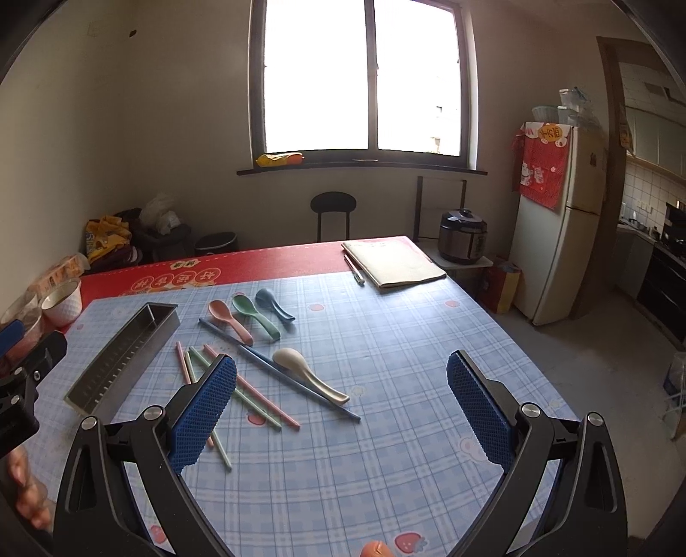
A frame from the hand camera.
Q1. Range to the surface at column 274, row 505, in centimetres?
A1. 19.0

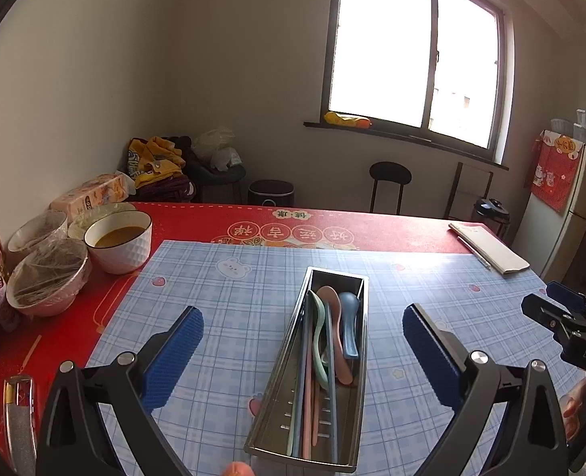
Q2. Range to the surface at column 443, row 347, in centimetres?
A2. 7.1

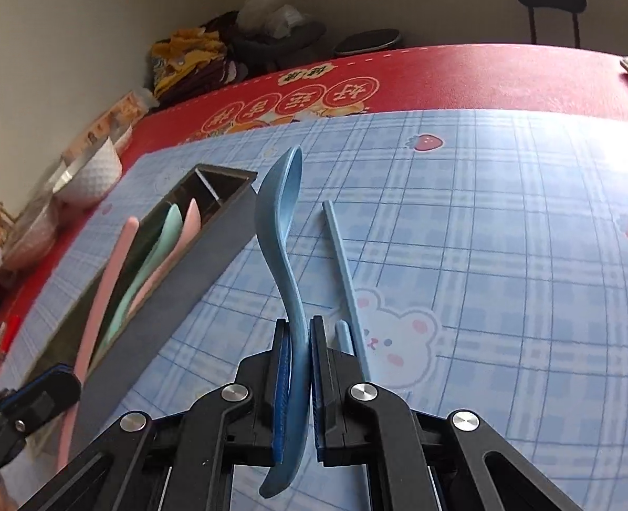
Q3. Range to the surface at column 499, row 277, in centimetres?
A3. 15.7

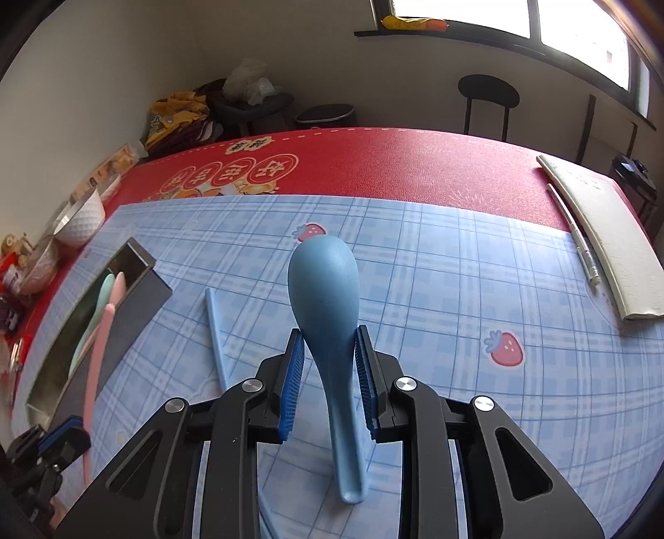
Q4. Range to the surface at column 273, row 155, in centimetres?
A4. 35.6

